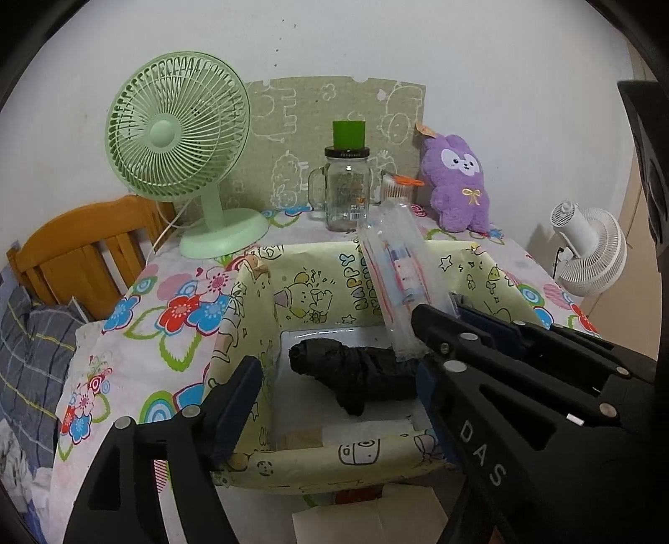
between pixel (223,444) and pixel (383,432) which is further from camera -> pixel (383,432)
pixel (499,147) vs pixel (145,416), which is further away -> pixel (499,147)
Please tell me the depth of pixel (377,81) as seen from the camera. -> approximately 14.7 inches
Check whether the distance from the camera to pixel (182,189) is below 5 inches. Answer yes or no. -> no
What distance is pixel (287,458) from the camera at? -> approximately 3.0 inches
